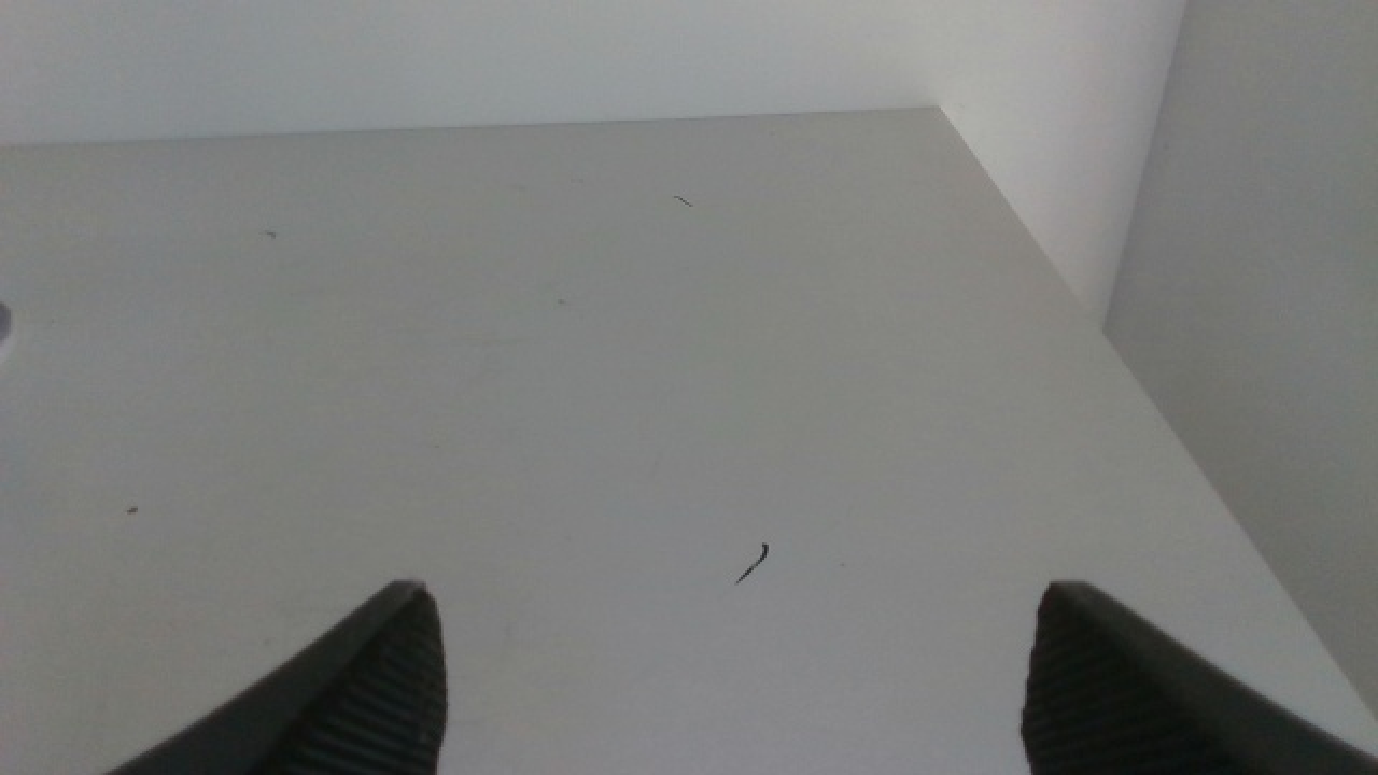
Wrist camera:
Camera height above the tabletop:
9.2 inches
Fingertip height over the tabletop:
5.4 inches
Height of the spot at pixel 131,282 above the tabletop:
0.0 inches
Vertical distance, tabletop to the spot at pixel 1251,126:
0.8 inches
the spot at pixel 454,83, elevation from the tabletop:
1.2 inches
